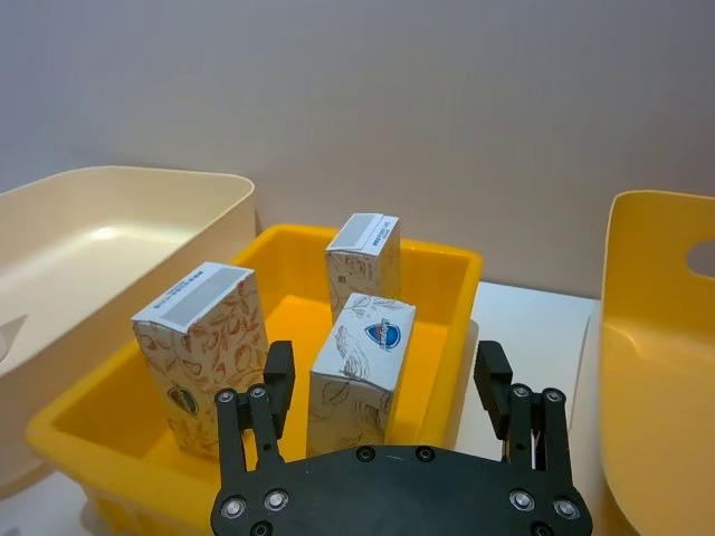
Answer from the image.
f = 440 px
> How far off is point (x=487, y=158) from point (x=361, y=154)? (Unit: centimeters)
About 11.6 centimetres
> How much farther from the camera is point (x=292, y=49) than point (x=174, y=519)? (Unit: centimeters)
About 22.7 centimetres
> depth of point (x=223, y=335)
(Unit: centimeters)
About 23.1 centimetres
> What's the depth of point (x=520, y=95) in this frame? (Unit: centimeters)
About 34.8 centimetres
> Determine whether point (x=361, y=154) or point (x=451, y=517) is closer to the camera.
Point (x=451, y=517)
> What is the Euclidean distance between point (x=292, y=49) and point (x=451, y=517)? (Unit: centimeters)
About 38.9 centimetres
